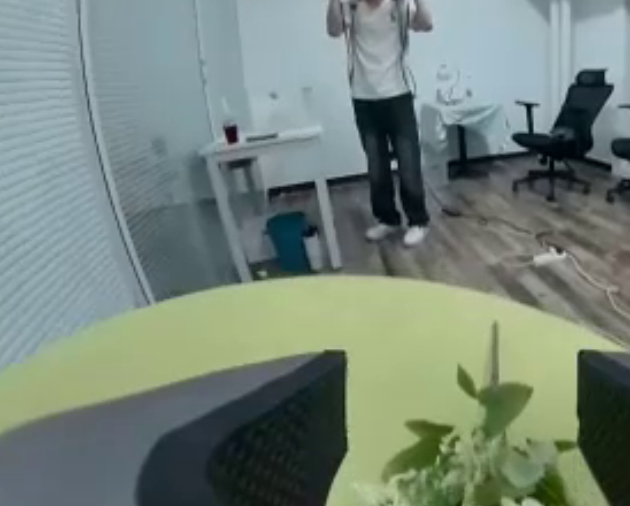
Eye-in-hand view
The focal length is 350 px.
Question: I'd like the distance from the camera to the point at (398, 132). Answer in m.
Answer: 1.76

Question: What depth would a depth sensor at the camera report for the small white table @ (279, 141) (m)?
Answer: 1.66

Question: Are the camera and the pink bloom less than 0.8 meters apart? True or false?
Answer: No pink bloom in this image.

Question: The person @ (380, 81) from the point at (396, 3), distance (m)?
Answer: 0.41

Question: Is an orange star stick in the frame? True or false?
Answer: False.

Question: I need to know: is the point at (293, 146) nearer the camera than the point at (598, 196) is? True or false?
Answer: True.

